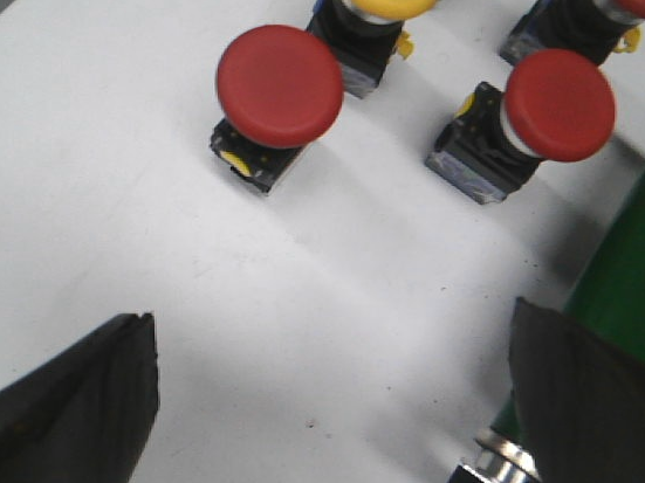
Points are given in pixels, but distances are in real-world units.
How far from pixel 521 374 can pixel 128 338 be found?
7.4 centimetres

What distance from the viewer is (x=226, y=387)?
22.7 centimetres

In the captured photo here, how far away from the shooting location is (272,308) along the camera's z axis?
23.4 cm

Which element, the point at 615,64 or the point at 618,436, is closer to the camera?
the point at 618,436

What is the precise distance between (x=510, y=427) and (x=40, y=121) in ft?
0.67

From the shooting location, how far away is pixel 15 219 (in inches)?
8.74

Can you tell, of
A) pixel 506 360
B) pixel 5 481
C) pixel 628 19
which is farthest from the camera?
pixel 506 360

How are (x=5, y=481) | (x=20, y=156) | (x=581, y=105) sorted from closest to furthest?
(x=5, y=481) < (x=581, y=105) < (x=20, y=156)

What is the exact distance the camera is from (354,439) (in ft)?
0.77

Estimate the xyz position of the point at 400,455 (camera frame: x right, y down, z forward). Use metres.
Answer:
(0.032, 0.086, 0.236)

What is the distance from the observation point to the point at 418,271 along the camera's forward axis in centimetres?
24.6

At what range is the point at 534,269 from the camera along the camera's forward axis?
0.26 metres

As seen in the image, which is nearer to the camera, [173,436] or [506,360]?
[173,436]

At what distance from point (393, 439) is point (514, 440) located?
7.1cm

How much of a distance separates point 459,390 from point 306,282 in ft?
0.26

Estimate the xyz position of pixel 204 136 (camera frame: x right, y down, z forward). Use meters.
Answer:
(-0.049, -0.044, 0.238)

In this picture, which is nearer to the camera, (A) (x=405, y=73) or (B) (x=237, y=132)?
(B) (x=237, y=132)

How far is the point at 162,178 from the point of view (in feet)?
0.77

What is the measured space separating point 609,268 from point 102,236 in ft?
0.60

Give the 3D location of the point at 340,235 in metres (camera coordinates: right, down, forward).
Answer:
(0.007, -0.003, 0.243)

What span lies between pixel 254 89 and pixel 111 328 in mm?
91

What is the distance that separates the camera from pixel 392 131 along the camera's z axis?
0.829 feet

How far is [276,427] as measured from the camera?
0.23 meters
